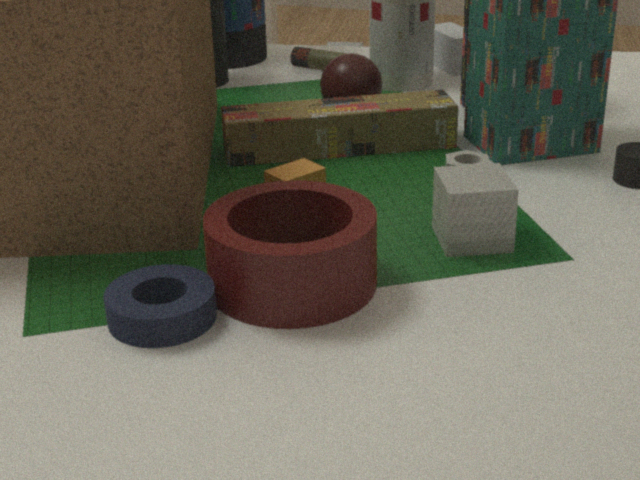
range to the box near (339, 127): 30 inches
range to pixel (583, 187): 28 inches
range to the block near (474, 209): 24 inches
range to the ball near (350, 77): 33 inches
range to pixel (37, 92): 23 inches
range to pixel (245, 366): 20 inches
